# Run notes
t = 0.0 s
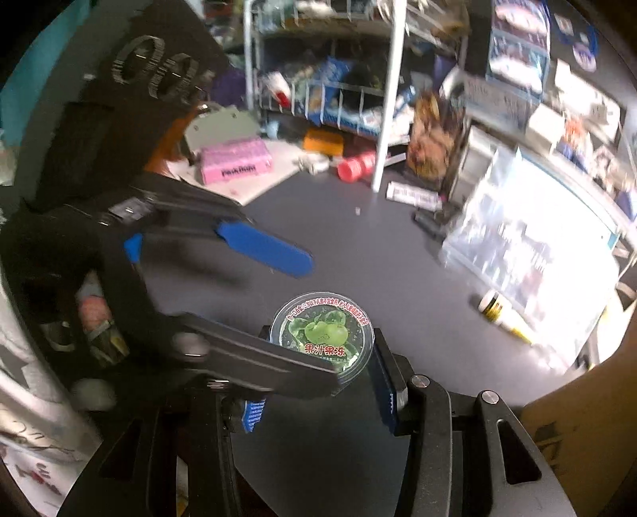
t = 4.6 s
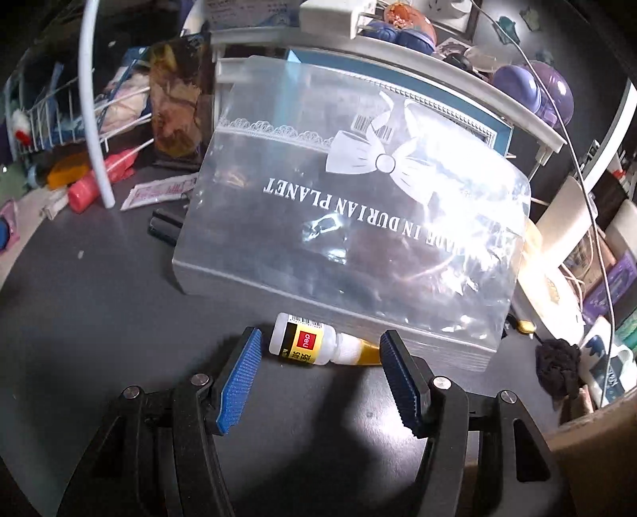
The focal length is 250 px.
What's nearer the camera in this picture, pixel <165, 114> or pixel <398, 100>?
pixel <398, 100>
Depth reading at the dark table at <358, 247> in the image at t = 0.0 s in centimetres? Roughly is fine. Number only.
26
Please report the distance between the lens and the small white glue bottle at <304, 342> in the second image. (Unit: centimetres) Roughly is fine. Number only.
12
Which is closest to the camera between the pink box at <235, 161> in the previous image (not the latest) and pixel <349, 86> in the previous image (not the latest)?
pixel <349, 86> in the previous image (not the latest)
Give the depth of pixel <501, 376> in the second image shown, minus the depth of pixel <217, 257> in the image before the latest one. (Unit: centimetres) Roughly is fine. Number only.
-11
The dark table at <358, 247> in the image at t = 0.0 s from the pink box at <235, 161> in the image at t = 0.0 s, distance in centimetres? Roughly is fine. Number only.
23
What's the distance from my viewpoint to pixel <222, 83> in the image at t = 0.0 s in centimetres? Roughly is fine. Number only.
46
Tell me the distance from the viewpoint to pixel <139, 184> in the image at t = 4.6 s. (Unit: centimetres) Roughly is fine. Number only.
20
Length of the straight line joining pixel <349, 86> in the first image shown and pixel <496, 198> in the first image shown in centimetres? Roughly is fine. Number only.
25
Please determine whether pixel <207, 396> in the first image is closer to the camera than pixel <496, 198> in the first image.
yes
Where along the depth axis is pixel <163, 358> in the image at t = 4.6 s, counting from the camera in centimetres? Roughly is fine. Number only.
11
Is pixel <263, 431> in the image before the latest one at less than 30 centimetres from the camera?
yes
